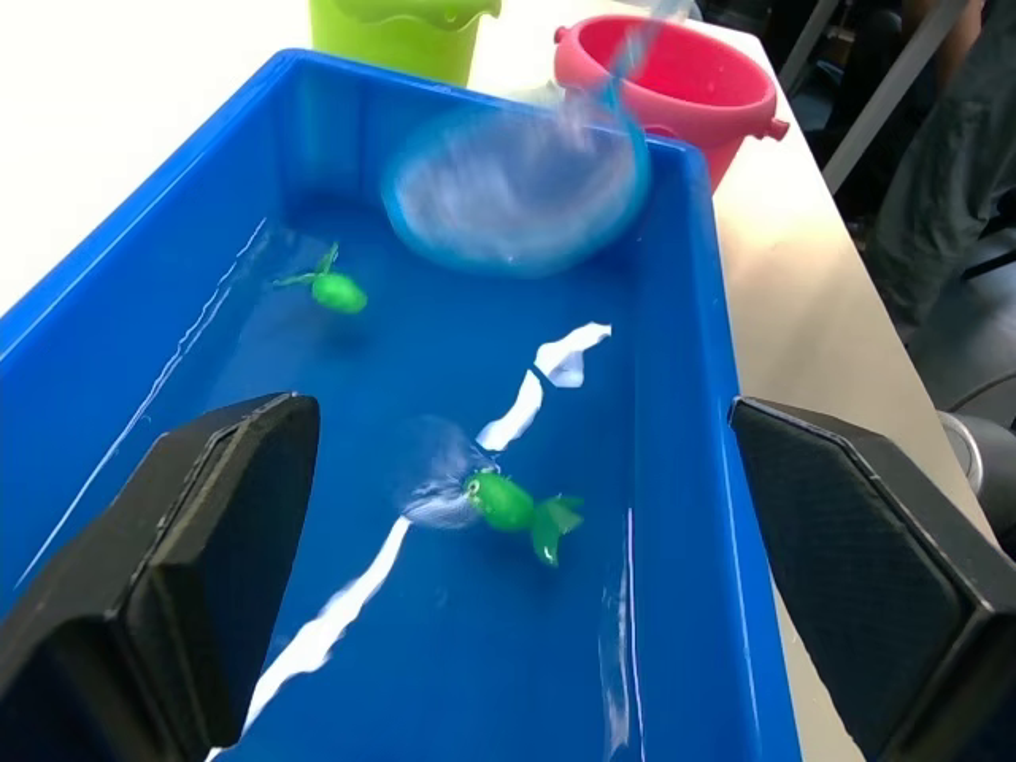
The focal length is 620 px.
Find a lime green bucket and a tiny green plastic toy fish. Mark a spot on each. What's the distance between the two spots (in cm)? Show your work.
Lime green bucket: pixel (424, 38), depth: about 29.6 cm
Tiny green plastic toy fish: pixel (334, 289), depth: about 22.8 cm
Gap across the image: about 13.3 cm
Depth gap = 29.6 - 22.8 = 6.8 cm
Straight-line distance = sqrt(gap across the image^2 + depth gap^2) = sqrt(13.3^2 + 6.8^2) = 14.9 cm
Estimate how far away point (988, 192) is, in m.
0.972
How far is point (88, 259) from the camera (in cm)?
15.6
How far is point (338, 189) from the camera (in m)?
0.273
